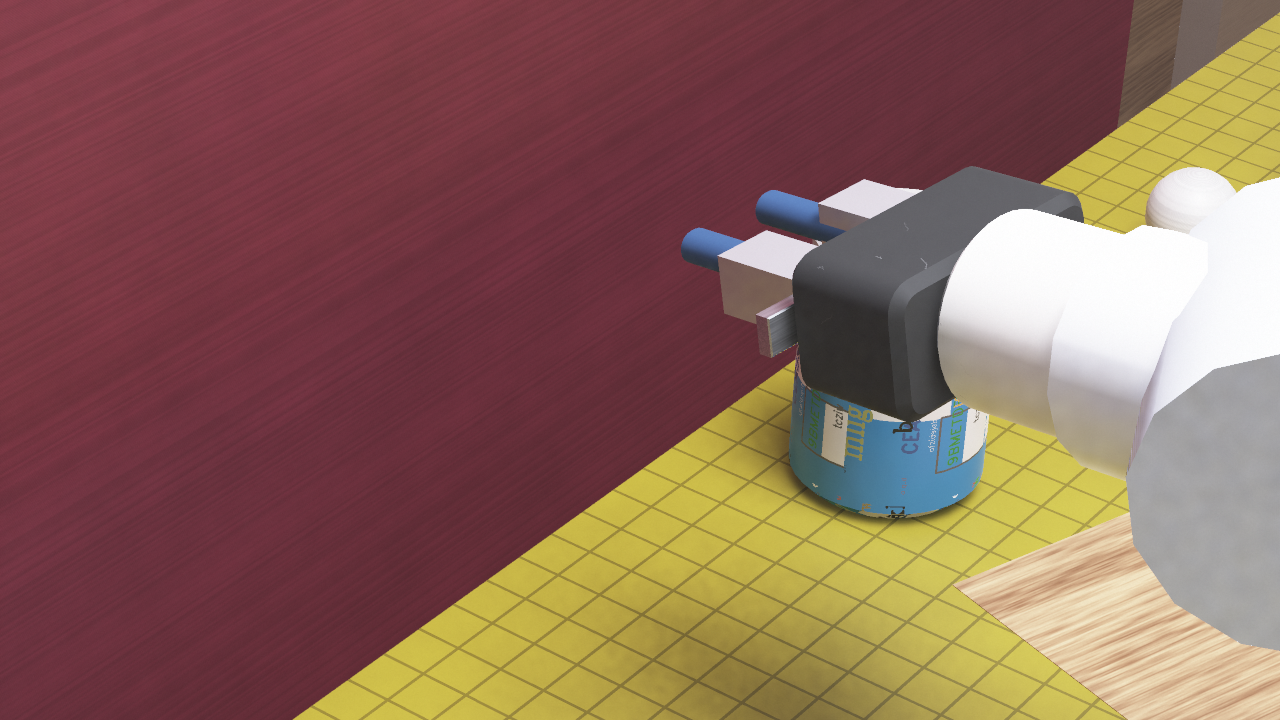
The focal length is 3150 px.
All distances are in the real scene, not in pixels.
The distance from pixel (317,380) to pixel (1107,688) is 35 cm.
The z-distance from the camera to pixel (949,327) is 97 cm.
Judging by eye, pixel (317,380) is 129 cm from the camera.
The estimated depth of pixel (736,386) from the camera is 159 cm.
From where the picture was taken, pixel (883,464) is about 122 cm away.
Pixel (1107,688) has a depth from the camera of 115 cm.
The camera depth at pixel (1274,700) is 115 cm.
